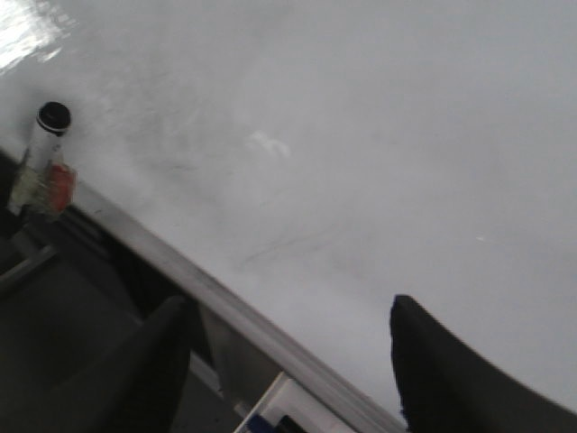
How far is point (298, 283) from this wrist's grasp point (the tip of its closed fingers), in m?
0.147

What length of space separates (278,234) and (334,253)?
0.125 feet

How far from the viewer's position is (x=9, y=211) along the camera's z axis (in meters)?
0.275

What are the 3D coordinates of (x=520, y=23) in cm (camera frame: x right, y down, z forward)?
(10.5, -8.4, 20.5)

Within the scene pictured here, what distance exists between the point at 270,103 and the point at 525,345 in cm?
18.7

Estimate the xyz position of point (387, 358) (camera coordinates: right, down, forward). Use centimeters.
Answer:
(5.1, 8.2, 24.0)

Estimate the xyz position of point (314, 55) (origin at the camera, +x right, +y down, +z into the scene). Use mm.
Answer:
(13, -87, 255)

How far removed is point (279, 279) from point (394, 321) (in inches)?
6.65

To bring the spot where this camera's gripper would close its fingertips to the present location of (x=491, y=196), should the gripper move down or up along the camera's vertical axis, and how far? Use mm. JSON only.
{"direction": "up", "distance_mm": 37}

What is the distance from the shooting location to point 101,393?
70 millimetres

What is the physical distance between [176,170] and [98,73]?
107mm

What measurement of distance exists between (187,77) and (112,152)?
0.290 feet

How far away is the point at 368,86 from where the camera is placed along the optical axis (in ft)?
0.788

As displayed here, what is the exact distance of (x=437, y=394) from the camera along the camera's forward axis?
8.0 centimetres

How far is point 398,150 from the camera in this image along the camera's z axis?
233mm

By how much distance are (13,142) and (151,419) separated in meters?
0.387

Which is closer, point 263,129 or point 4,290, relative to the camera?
point 263,129

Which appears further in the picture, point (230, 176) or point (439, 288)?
point (230, 176)

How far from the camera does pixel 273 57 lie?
0.877ft

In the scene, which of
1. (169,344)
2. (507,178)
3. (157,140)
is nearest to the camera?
(169,344)

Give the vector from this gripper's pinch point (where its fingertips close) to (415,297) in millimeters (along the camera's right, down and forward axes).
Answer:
(64, 15, 114)

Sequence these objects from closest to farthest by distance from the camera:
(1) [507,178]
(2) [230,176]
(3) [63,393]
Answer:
(3) [63,393]
(1) [507,178]
(2) [230,176]

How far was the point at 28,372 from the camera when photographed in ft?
3.627

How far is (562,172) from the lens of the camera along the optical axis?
199 mm

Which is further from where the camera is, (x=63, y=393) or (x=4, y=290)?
(x=4, y=290)

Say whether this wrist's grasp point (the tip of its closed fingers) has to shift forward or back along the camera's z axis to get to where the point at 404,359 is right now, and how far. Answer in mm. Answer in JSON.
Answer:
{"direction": "back", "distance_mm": 19}

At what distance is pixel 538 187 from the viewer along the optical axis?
0.667 ft
